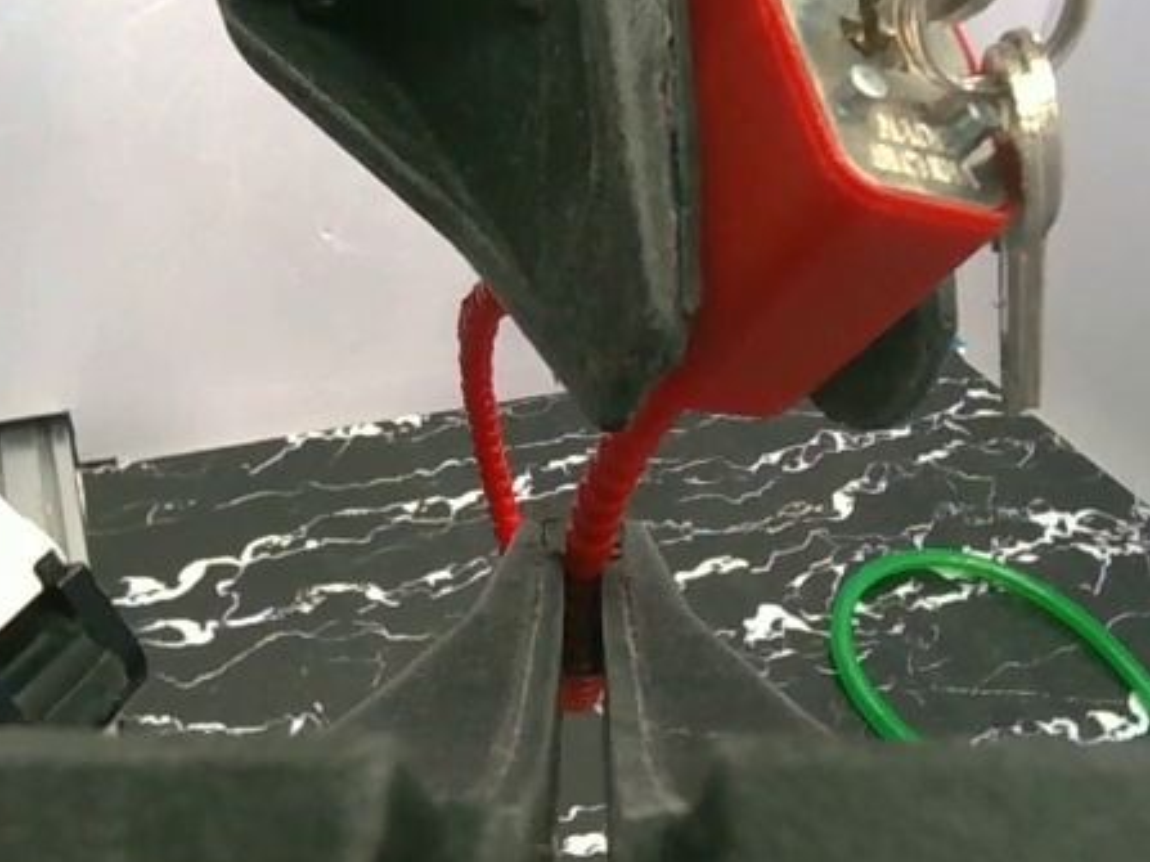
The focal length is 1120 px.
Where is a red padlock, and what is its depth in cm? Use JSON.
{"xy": [857, 204], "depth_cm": 7.3}
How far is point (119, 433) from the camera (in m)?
0.737
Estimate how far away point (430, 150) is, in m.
0.114
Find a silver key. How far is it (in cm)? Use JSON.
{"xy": [1017, 63], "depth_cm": 7.6}
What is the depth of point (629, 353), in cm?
8.6
